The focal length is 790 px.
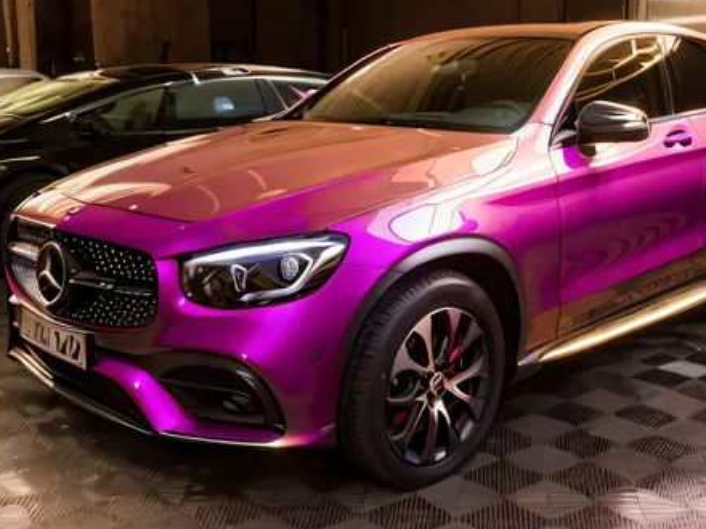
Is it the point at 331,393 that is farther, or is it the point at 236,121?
the point at 236,121

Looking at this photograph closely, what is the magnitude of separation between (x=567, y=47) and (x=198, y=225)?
167 cm

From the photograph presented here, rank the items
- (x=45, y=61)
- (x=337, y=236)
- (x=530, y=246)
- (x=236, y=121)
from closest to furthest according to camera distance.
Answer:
(x=337, y=236) → (x=530, y=246) → (x=236, y=121) → (x=45, y=61)

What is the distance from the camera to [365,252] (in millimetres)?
2227

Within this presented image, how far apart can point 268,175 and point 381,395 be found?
77cm

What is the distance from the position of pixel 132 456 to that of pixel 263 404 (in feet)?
2.84

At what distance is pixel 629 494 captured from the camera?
254 cm

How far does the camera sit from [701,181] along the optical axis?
3310mm

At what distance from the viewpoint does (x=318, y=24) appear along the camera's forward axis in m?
14.5

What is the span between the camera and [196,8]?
41.8ft

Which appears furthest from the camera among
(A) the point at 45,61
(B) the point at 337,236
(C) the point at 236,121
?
(A) the point at 45,61

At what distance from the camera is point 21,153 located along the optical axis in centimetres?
500

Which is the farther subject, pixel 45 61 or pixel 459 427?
pixel 45 61

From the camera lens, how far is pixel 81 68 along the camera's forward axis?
1252 cm

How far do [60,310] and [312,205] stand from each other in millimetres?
890

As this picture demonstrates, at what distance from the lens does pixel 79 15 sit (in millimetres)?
12313

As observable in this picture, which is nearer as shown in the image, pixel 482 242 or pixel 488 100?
pixel 482 242

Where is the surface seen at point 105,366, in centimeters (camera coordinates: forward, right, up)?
(240, -72, -29)

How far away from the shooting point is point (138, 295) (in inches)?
91.7

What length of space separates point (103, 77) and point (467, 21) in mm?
7015

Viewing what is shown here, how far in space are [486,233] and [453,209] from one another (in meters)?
0.15

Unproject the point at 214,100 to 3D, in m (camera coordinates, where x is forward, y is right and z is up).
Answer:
(5.60, -0.98, 1.17)

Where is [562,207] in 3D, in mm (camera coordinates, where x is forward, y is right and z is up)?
(2695, 730, 198)
